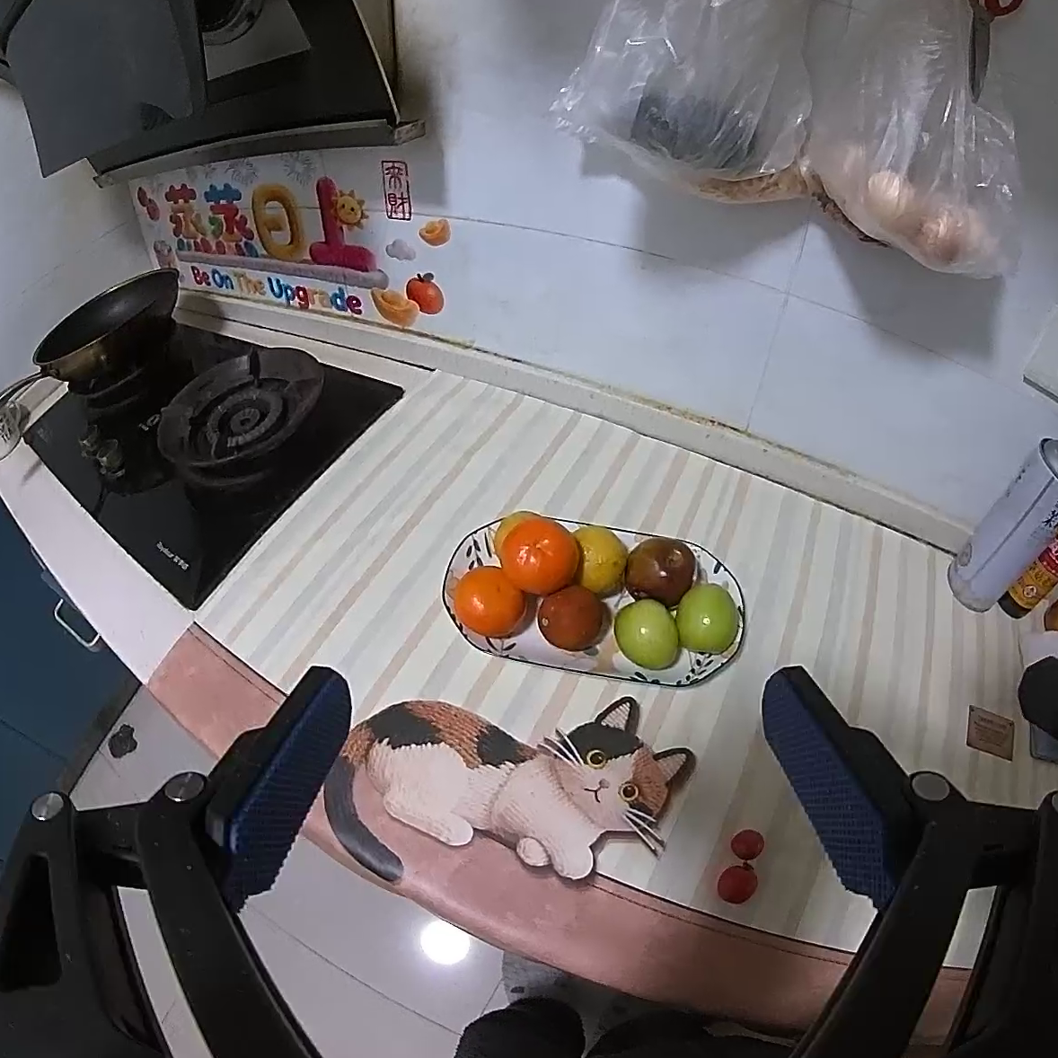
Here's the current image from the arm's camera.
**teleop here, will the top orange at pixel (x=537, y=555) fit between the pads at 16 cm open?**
Yes.

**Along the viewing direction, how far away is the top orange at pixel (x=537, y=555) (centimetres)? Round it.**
45

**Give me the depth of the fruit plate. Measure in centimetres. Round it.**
48

